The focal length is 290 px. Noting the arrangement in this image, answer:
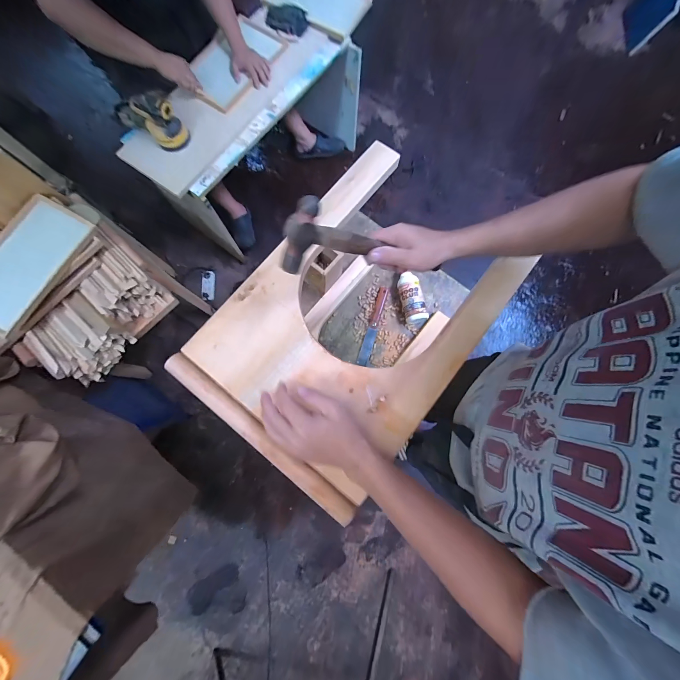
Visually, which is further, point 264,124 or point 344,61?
point 344,61

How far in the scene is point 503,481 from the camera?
1.085 ft

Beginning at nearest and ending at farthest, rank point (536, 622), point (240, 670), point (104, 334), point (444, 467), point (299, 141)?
point (536, 622), point (444, 467), point (104, 334), point (240, 670), point (299, 141)

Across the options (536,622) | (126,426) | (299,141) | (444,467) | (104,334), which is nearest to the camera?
(536,622)

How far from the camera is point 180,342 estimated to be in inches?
62.64

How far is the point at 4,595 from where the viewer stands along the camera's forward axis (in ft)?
1.88

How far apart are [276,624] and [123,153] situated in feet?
6.69

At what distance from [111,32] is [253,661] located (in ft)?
8.13

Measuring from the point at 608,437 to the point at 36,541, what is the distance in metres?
1.00

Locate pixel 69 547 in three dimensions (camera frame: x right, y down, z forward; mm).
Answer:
(-595, 456, 635)

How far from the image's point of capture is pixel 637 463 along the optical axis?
206mm

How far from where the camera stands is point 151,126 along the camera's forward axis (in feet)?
3.38

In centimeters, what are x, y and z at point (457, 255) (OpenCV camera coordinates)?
(16.7, -12.1, 41.1)

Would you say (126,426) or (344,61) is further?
(344,61)

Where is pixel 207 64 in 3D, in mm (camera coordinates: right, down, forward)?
(-512, -1061, 1112)

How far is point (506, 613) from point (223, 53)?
5.867ft

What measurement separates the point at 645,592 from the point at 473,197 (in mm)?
2142

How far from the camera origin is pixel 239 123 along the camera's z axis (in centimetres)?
112.3

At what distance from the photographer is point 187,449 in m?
1.33

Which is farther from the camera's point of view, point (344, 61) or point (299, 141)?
point (299, 141)

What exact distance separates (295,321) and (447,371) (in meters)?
0.26

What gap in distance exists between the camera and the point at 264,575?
1.29m

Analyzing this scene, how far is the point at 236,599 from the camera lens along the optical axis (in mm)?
1317
